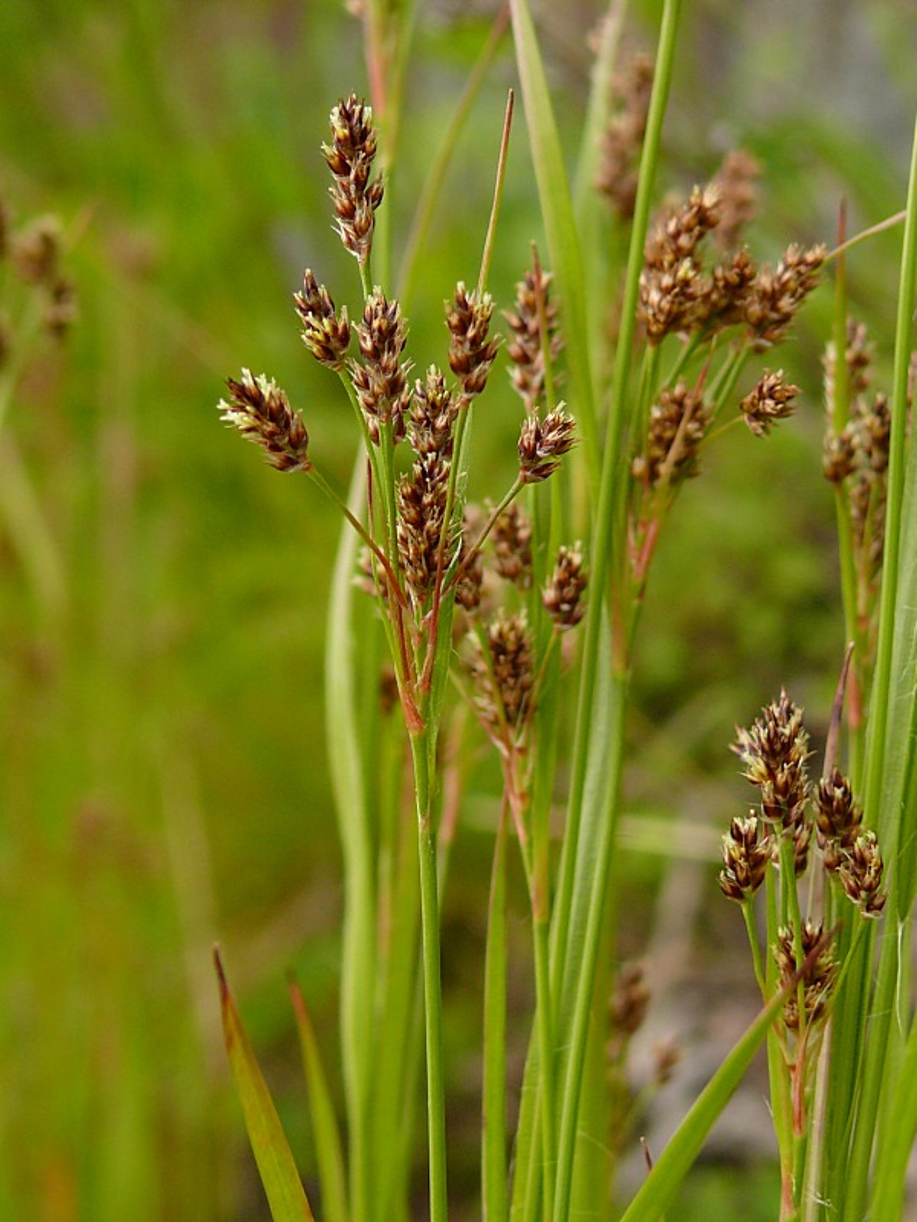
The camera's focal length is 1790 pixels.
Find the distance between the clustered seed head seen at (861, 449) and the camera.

about 0.119 m

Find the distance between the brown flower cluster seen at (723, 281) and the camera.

about 0.114 m

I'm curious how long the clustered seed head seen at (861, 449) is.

about 0.017 m

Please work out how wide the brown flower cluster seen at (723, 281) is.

about 0.010 m

